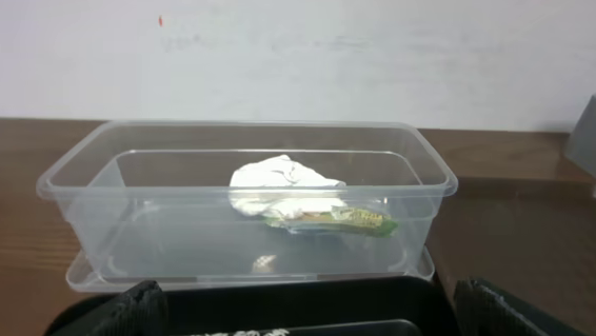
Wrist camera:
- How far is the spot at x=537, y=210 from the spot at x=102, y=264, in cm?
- They're about 47.5 centimeters apart.
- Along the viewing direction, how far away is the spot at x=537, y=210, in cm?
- The depth is 40.6 centimeters.
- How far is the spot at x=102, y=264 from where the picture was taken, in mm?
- The spot at x=102, y=264 sits about 292 millimeters away.
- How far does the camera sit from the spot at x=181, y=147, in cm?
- Its depth is about 38.1 centimeters.
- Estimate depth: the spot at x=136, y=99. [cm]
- 58.6 centimeters.
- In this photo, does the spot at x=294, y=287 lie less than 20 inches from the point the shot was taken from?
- yes
